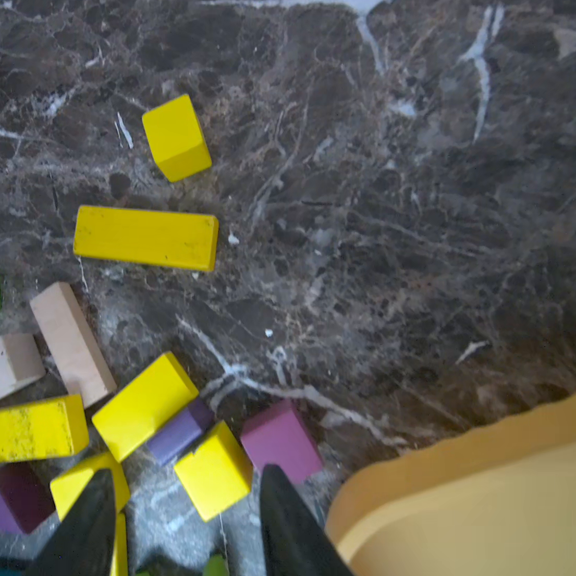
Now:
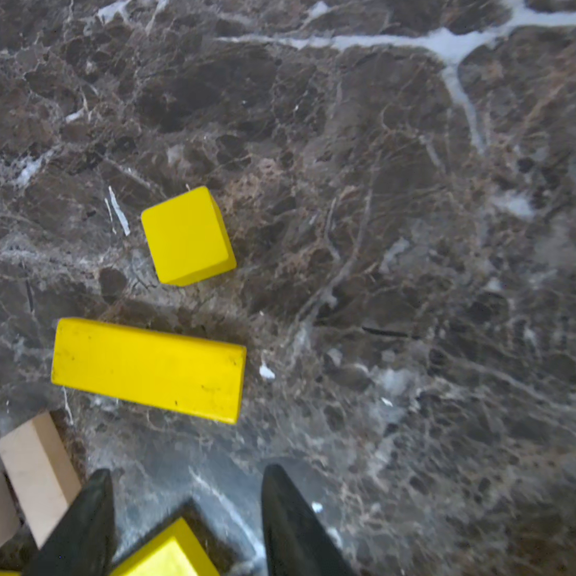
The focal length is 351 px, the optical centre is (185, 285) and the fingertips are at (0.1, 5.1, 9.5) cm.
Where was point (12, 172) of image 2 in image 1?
[42, 106]
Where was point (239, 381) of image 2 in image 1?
[211, 237]
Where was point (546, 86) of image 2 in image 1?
[424, 27]
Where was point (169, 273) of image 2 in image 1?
[162, 154]
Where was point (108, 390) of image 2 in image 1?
[116, 254]
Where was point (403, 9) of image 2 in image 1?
out of view
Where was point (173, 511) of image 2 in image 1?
[163, 347]
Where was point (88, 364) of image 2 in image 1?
[101, 236]
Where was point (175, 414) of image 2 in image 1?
[166, 274]
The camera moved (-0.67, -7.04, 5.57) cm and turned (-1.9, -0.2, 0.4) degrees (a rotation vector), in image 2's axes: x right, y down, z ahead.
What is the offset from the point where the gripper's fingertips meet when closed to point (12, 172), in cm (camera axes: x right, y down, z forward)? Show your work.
Same point in image 1: (42, 106)
Lens distortion: small, but non-square pixels can throw off triangulation
Estimated depth ≈ 19.8 cm
Right of the camera ≈ -9.8 cm
Down from the camera ≈ -5.9 cm
From the fingertips = (right, down, depth) - fingertips = (-9.8, -5.9, 19.8) - (0.1, 5.1, 9.5) = (-9.9, -11.0, 10.3) cm
Between the fingers? no
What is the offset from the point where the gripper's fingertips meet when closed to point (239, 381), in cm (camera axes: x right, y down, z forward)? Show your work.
Same point in image 1: (211, 237)
Lens distortion: small
Without the rotation = (211, 237) rotated by (1.9, 0.2, -0.4) degrees = (212, 225)
Shift in y = 225 - 381 = -156 px
Pixels from centre = 225 - 285 = -60 px
Depth = (focal length × move down - pixels from centre × move ahead) / shift = (351 × (-7.04) - (-60) × 5.57) / (-156) = (-2471.04 - (-334.2)) / (-156) = -2136.84 / (-156) = 13.7 cm
Right of the camera ≈ 2.1 cm
Down from the camera ≈ 3.5 cm
From the fingertips = (right, down, depth) - fingertips = (2.1, 3.5, 13.7) - (0.1, 5.1, 9.5) = (2.0, -1.6, 4.2) cm
Between the fingers? no
